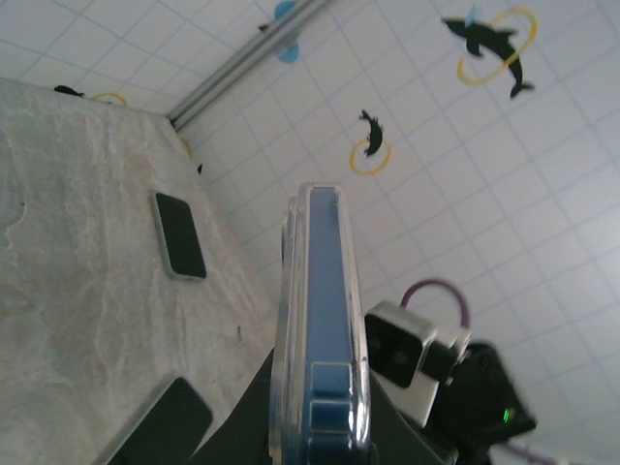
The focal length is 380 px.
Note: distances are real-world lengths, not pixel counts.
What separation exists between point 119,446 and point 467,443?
309 mm

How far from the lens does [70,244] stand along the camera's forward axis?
429 mm

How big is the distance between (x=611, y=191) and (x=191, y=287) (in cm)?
67.9

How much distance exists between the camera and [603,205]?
610 mm

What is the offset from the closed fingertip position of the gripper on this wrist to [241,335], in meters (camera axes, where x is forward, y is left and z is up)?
(0.507, 0.108, -0.128)

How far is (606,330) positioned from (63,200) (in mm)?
842

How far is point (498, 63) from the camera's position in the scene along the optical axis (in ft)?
2.054

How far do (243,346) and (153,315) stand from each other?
0.165 m

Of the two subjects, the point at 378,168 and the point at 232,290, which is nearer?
the point at 232,290

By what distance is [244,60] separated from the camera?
2.411ft

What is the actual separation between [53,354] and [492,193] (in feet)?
2.177

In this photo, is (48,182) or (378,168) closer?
(48,182)

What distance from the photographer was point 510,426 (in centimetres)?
27.3

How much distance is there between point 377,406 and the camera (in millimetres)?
64

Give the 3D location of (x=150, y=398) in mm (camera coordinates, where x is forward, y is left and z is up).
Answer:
(414, 174, -180)

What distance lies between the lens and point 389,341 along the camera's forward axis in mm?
240

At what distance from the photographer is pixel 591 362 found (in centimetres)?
64.6

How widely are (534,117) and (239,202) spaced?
0.566 metres

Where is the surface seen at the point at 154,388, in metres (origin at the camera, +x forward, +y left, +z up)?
(0.425, 0.174, -0.174)

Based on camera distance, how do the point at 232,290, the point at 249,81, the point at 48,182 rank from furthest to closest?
the point at 249,81 → the point at 232,290 → the point at 48,182

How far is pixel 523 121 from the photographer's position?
0.627m

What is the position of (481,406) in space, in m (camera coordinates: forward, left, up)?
(0.280, -0.129, -0.128)

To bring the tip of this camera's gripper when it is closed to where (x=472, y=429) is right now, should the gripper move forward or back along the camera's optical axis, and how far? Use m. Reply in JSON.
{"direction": "forward", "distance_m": 0.185}

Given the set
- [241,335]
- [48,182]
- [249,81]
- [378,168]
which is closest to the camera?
[48,182]

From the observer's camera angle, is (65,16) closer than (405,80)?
Yes

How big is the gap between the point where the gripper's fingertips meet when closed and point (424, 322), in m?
0.165

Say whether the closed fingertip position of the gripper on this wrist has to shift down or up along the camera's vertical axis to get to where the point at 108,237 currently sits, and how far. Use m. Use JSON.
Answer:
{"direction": "up", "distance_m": 0.029}
